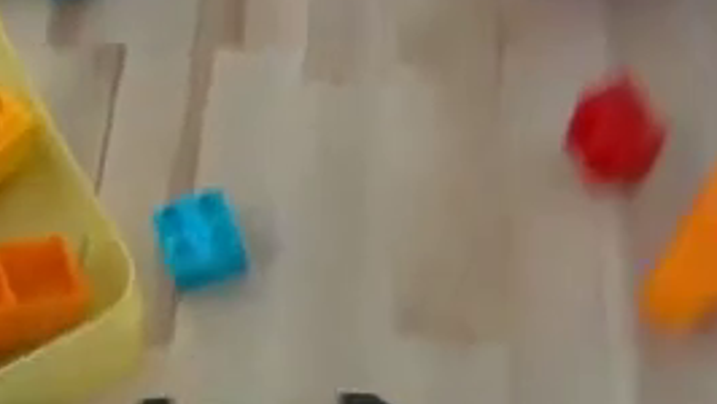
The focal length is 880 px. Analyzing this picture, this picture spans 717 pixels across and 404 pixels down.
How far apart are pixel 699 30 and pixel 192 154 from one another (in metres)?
0.234

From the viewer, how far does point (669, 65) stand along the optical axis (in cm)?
42.5

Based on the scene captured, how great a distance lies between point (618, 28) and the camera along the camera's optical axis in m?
0.435

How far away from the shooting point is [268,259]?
372 millimetres

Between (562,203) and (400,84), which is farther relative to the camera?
(400,84)

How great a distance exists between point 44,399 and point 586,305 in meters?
0.216

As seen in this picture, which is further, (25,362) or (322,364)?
(322,364)

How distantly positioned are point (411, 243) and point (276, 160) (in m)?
0.072

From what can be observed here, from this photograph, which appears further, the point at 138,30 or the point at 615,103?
the point at 138,30

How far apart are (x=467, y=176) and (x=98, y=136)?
169 mm

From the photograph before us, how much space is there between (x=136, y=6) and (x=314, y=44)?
94mm

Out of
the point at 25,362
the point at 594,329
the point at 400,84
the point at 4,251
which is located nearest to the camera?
the point at 25,362

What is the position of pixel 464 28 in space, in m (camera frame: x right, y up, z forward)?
(0.047, 0.081, 0.435)

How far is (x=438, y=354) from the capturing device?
353 millimetres

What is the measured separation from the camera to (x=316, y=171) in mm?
394

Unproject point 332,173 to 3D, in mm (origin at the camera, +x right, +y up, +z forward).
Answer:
(-13, 12, 394)

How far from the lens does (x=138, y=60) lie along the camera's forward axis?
1.392 ft

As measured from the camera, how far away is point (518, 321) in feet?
1.185

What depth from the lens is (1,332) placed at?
1.064 feet

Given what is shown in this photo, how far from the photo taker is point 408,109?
411 millimetres

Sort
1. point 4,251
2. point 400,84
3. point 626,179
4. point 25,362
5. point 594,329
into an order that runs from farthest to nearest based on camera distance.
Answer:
point 400,84
point 626,179
point 594,329
point 4,251
point 25,362

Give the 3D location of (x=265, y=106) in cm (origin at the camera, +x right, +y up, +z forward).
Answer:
(-4.4, 4.4, 41.1)

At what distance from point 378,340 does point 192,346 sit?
0.075 metres
